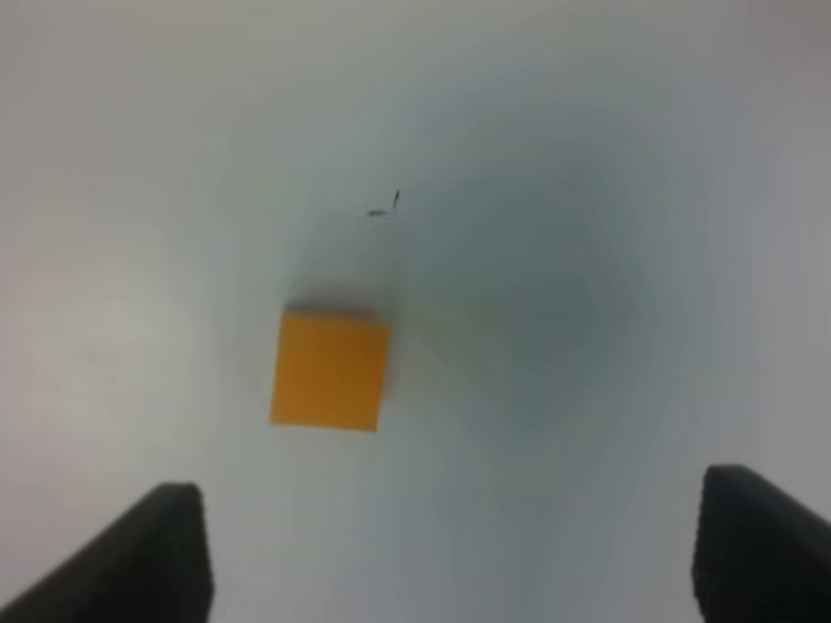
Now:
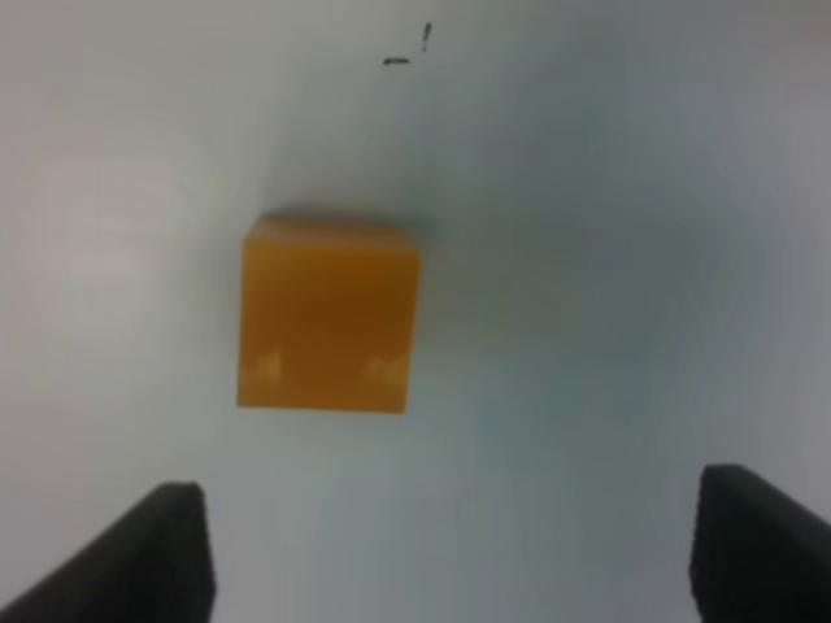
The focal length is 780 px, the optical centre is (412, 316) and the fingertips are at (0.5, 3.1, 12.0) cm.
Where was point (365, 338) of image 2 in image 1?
[354, 380]
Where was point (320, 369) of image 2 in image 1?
[324, 399]
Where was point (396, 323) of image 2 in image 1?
[373, 371]
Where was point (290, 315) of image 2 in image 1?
[308, 364]
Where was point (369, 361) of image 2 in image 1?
[355, 395]
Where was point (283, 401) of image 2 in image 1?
[300, 419]
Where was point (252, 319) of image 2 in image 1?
[284, 366]
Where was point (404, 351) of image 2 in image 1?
[378, 389]
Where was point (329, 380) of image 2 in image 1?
[330, 407]
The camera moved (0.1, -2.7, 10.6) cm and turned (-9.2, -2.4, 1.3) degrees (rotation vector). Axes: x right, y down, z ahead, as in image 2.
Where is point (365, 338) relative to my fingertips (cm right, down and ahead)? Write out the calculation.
Same point in image 1: (354, 380)
Lens distortion: small
Corrected for the turn = (354, 380) rotated by (9.2, 2.4, -1.3) degrees = (387, 255)
Parallax in y = 255 - 338 = -83 px
Pixels from centre = 255 - 316 = -61 px
Depth = (focal length * move down - pixels from centre * move ahead) / parallax = (780 * (-2.7) - (-61) * 10.6) / (-83) = (-2106 - (-646.6)) / (-83) = -1459.4 / (-83) = 17.6 cm
Right of the camera = (x - centre x) * depth / focal length = (365 - 412) * 17.6 / 780 = -1.1 cm
Down from the camera = (y - centre y) * depth / focal length = (338 - 316) * 17.6 / 780 = 0.5 cm
From the fingertips = (right, down, depth) - fingertips = (-1.1, 0.5, 17.6) - (0.5, 3.1, 12.0) = (-1.6, -2.6, 5.6) cm
If I closed now, would that point be between the fingertips? no
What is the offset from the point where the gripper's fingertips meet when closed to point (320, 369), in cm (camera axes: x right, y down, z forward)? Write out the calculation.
Same point in image 1: (324, 399)
Lens distortion: small
Corrected for the turn = (324, 399) rotated by (9.2, 2.4, -1.3) degrees = (358, 275)
Parallax in y = 275 - 369 = -94 px
Pixels from centre = 275 - 316 = -41 px
Depth = (focal length * move down - pixels from centre * move ahead) / parallax = (780 * (-2.7) - (-41) * 10.6) / (-94) = (-2106 - (-434.6)) / (-94) = -1671.4 / (-94) = 17.8 cm
Right of the camera = (x - centre x) * depth / focal length = (320 - 412) * 17.8 / 780 = -2.1 cm
Down from the camera = (y - centre y) * depth / focal length = (369 - 316) * 17.8 / 780 = 1.2 cm
From the fingertips = (right, down, depth) - fingertips = (-2.1, 1.2, 17.8) - (0.5, 3.1, 12.0) = (-2.6, -1.9, 5.8) cm
If I closed now, would that point be between the fingertips? no
